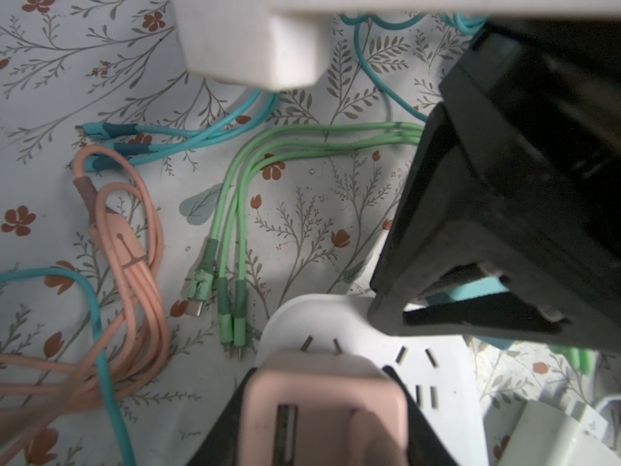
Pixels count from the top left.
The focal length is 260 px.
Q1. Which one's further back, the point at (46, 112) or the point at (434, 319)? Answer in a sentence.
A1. The point at (46, 112) is farther.

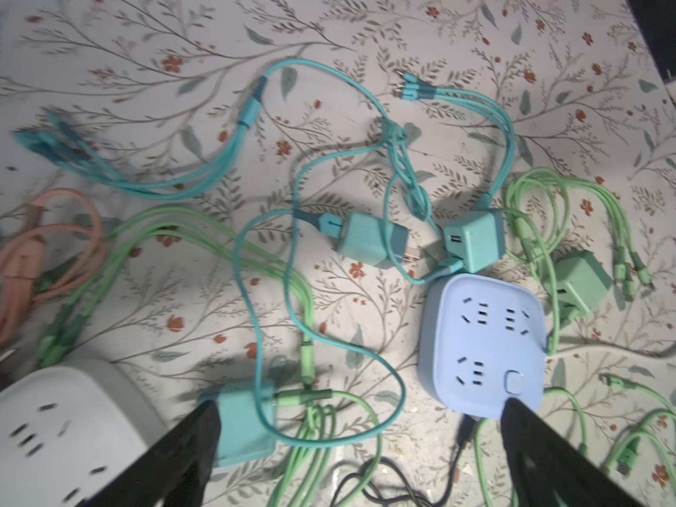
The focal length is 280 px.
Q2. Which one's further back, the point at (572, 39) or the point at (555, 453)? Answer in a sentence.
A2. The point at (572, 39) is farther.

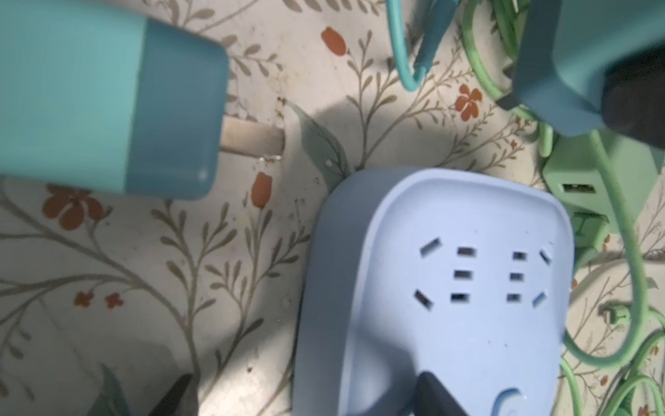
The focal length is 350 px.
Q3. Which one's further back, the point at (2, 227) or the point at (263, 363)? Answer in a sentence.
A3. The point at (263, 363) is farther.

